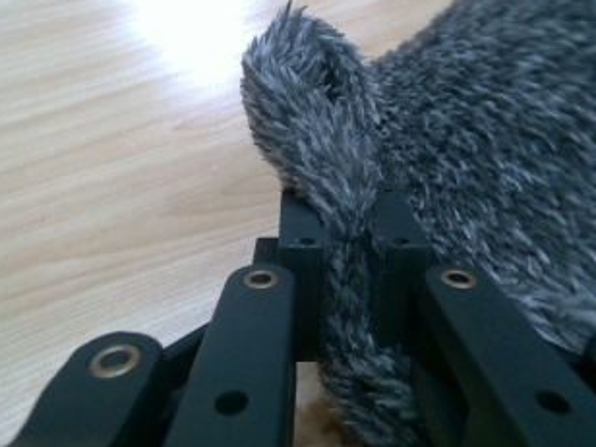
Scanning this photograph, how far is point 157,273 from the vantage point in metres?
0.20

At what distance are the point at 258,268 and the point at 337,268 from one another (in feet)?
0.07

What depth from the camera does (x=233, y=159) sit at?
241 mm

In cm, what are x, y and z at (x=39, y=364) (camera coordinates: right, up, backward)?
(-11.1, -6.1, -18.1)

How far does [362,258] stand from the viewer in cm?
9.5

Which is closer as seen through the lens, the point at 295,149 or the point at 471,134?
the point at 295,149

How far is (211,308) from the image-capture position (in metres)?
0.20

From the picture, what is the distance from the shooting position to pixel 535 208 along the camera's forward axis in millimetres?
128

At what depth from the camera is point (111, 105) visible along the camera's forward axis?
0.26m

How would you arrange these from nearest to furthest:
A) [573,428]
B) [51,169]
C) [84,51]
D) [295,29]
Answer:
[573,428] → [295,29] → [51,169] → [84,51]

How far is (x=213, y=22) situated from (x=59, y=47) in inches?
4.18

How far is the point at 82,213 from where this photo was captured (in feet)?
0.72

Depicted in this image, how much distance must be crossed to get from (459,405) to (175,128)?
0.23m

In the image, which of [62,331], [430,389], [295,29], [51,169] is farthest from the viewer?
[51,169]

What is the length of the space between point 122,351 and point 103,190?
7.35 inches

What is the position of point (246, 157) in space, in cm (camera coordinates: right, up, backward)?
(-2.9, 3.8, -24.2)

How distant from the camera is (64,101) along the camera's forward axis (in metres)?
0.26

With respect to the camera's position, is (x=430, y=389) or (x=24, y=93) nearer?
(x=430, y=389)

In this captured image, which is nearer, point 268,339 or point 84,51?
point 268,339

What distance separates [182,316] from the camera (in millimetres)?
194

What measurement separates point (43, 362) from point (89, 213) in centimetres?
7.5

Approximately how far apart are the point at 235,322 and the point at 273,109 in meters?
0.06

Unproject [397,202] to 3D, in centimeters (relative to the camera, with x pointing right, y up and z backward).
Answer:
(2.4, 0.5, -10.2)
